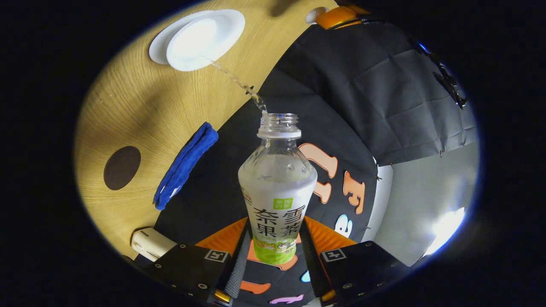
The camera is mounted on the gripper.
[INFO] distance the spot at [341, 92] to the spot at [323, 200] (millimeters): 777
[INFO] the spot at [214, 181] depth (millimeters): 488
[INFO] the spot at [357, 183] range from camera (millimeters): 899
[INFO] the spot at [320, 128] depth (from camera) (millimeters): 839
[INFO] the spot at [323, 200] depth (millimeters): 683
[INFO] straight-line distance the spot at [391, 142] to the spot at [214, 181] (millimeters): 1466
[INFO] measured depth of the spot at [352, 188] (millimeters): 844
